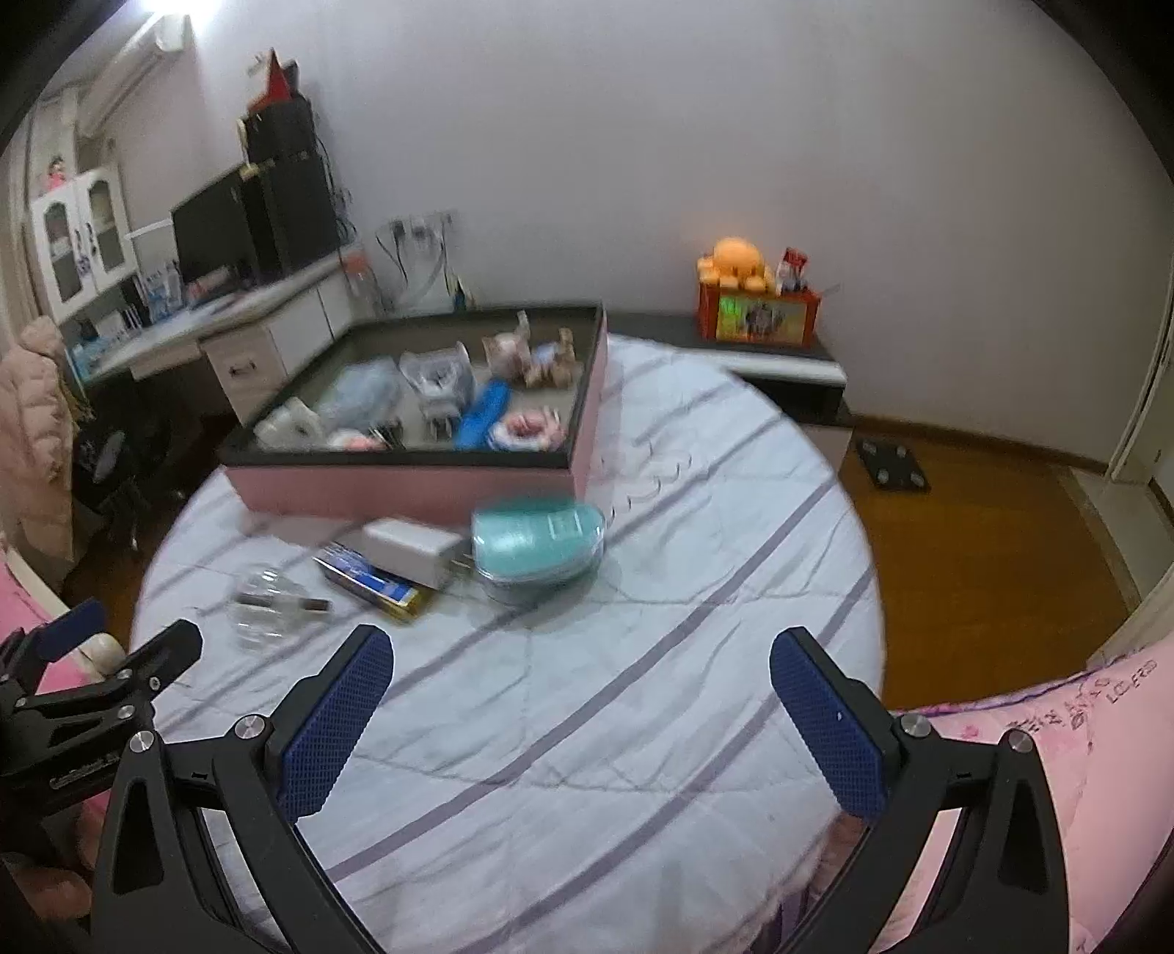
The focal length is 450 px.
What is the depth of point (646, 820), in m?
0.15
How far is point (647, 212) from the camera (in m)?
1.10
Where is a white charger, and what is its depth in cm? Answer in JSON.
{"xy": [404, 547], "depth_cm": 22.8}
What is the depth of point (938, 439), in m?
1.42
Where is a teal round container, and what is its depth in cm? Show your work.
Position in the image: (540, 544)
Edge pixels: (472, 552), (604, 545)
Span in the image = √((604 − 472)² + (552 − 545)²) = 132 px
True span ≈ 6.7 cm
Distance = focal length × true span / span in the image = 450 × 6.7 / 132 = 22.8 cm
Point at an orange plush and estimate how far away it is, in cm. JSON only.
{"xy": [738, 268], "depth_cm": 100.8}
